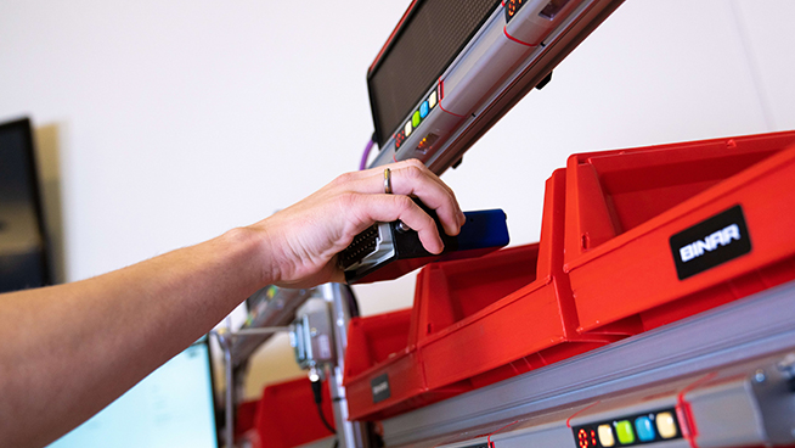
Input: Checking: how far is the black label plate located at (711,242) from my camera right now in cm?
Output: roughly 69.8 centimetres
